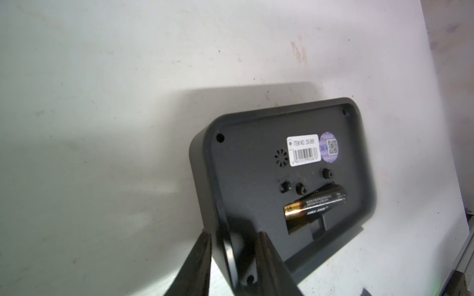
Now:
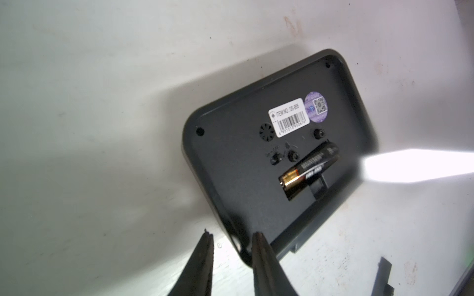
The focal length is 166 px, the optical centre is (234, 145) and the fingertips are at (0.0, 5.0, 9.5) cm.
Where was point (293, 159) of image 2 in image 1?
[301, 191]
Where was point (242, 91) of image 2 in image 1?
[268, 111]
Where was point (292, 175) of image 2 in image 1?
[295, 207]
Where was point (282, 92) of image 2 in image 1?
[302, 124]
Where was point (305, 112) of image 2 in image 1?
[318, 149]
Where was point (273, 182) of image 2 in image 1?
[278, 210]
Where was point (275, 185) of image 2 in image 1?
[279, 214]
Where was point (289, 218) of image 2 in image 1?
[286, 253]
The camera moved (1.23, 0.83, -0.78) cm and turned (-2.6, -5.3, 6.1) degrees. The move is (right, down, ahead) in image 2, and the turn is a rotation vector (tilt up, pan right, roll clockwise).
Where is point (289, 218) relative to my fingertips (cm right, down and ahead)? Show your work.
Match in image 1: (286, 253)
Lens distortion: small
Without the rotation = (286, 253) rotated by (2.6, 5.3, -6.1) degrees = (313, 239)
Shift in x = 313 - 289 = 24 px
Pixels from centre = 313 - 234 = 79 px
Depth = (focal length * move right - pixels from centre * move ahead) / shift = (166 * 1.23 - 79 * (-0.78)) / 24 = (204.18 - (-61.62)) / 24 = 265.8 / 24 = 11.1 cm
Right of the camera: about 3.7 cm
Down from the camera: about 4.6 cm
From the fingertips = (right, down, depth) - fingertips = (3.7, 4.6, 11.1) - (0.0, 5.0, 9.5) = (3.7, -0.4, 1.6) cm
Between the fingers? no
